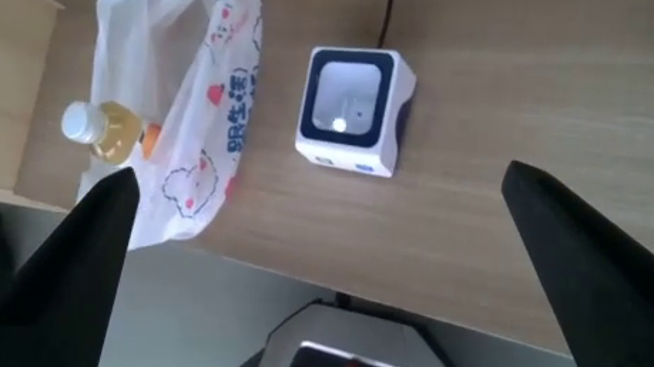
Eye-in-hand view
The depth of pixel (250, 242) is 54 centimetres.
Of pixel (0, 83) and pixel (537, 46), the one in front from the camera's view is pixel (537, 46).
The distance between the camera and pixel (396, 238) comes out to 47 centimetres.
The camera sees pixel (221, 162) at a depth of 51 centimetres.
From the viewpoint of this photo, pixel (641, 177) is 41 centimetres away.
From the lens, pixel (450, 187) is about 46 centimetres away.
The segment joining pixel (537, 46) and pixel (396, 238) has a length of 22 centimetres.
